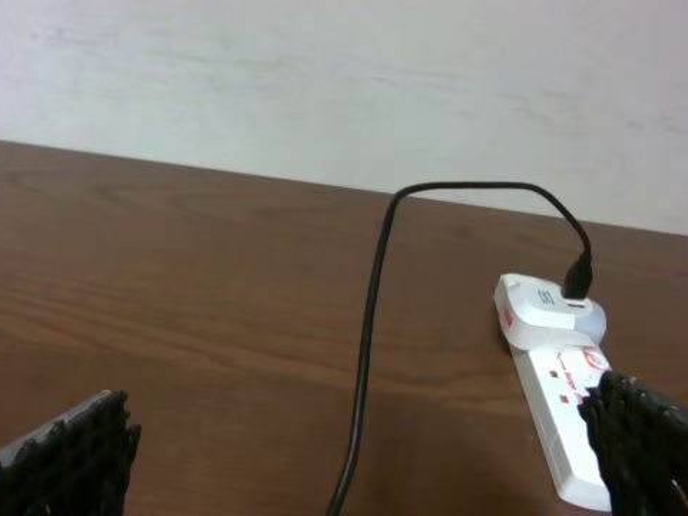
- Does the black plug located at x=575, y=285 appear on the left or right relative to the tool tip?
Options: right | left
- right
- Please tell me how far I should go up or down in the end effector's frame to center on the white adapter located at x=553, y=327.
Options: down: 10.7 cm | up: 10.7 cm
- down: 10.7 cm
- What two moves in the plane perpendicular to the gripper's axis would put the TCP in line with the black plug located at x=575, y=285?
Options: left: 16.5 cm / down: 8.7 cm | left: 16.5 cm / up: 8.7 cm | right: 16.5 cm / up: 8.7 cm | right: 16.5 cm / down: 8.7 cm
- right: 16.5 cm / down: 8.7 cm
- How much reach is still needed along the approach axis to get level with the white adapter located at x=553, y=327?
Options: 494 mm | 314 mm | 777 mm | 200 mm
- 200 mm
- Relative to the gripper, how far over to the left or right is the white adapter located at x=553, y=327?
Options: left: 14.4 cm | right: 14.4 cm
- right: 14.4 cm
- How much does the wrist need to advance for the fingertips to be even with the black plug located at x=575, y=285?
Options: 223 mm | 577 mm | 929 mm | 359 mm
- 223 mm
